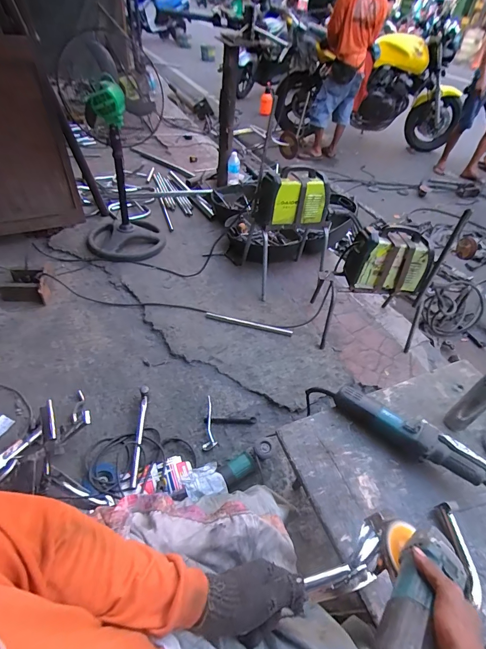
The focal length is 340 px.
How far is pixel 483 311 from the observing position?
1.879 meters

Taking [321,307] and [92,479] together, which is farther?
[321,307]

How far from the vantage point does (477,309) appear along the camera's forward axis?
1896 millimetres

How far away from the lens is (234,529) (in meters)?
0.535

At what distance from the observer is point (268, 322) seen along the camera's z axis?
1.565 meters

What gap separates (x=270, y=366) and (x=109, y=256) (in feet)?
3.682

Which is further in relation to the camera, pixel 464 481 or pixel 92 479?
pixel 92 479

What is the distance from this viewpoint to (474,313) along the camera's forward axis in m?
1.880

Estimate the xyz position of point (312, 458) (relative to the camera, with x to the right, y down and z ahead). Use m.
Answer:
(0.154, 0.295, 0.745)

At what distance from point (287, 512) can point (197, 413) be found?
1.895 feet

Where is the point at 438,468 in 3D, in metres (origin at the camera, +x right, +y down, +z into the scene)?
(0.440, 0.322, 0.751)

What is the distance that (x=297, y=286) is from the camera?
1794 mm

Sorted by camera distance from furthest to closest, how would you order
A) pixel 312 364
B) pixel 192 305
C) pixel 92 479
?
1. pixel 192 305
2. pixel 312 364
3. pixel 92 479

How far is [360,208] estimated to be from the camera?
2309 millimetres

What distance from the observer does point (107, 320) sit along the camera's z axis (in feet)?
5.090

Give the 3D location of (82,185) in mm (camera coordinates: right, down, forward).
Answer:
(-1019, -880, 2189)

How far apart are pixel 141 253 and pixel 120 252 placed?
0.409 feet

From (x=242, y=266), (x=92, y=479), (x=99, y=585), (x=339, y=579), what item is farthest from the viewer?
(x=242, y=266)

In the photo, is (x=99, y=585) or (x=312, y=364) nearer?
(x=99, y=585)

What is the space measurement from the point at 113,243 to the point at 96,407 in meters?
1.049

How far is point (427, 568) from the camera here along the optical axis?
1.321 ft

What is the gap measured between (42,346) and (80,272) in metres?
0.516

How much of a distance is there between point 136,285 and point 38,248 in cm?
65.0
